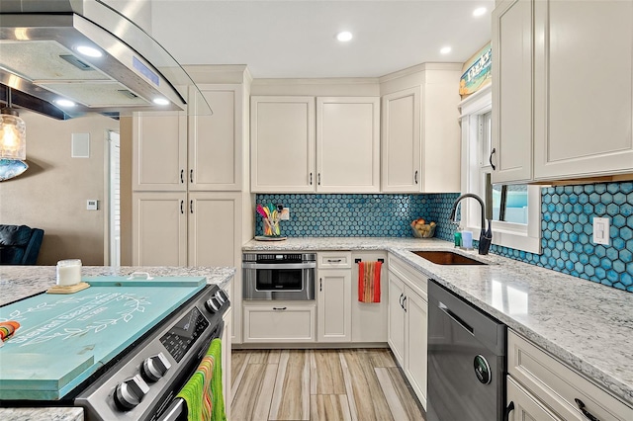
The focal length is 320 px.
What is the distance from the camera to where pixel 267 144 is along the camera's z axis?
3.12m

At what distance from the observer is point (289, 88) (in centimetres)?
314

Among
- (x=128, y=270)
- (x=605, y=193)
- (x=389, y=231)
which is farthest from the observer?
(x=389, y=231)

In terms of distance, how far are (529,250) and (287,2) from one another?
2095mm

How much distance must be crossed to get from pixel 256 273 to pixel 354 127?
166 cm

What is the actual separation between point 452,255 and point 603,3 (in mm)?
1763

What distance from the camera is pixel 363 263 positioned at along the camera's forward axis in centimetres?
278

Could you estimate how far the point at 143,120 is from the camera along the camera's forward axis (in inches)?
112

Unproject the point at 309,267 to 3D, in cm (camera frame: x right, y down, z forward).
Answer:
(-7, 50, 281)

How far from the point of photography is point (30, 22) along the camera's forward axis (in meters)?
0.77

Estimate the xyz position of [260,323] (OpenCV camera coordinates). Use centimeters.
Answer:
(-50, 101, 282)

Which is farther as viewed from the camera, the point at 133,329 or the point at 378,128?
the point at 378,128

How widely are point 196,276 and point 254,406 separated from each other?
3.52 feet

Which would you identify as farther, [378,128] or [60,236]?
[60,236]

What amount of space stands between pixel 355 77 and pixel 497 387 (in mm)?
2775

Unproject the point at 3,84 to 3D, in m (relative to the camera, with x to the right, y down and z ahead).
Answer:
(-1.20, -0.48, 1.21)

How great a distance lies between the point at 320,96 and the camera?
3.12 meters

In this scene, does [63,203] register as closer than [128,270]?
No

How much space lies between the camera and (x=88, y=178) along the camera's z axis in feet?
14.0

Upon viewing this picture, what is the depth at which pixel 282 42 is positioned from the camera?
2467mm

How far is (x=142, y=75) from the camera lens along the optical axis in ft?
3.57

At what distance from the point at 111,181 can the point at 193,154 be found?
86.9 inches

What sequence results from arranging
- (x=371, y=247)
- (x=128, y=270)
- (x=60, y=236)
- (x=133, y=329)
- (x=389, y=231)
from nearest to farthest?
(x=133, y=329) → (x=128, y=270) → (x=371, y=247) → (x=389, y=231) → (x=60, y=236)
